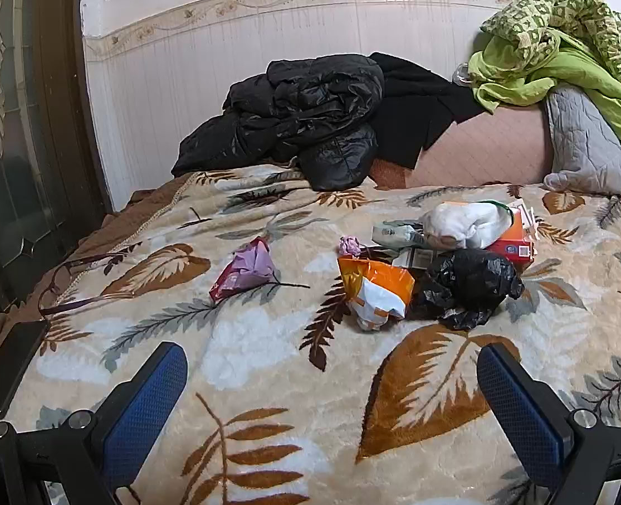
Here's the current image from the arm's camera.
larger camera distance the spot at pixel (185, 327) or the spot at pixel (250, 410): the spot at pixel (185, 327)
farther from viewpoint the spot at pixel (205, 466) vs the spot at pixel (404, 150): the spot at pixel (404, 150)
camera proximity the spot at pixel (94, 78) vs the spot at pixel (576, 250): the spot at pixel (576, 250)
range to the spot at pixel (196, 24): 845mm
the spot at pixel (94, 78) / the spot at pixel (196, 24) distance: 396mm
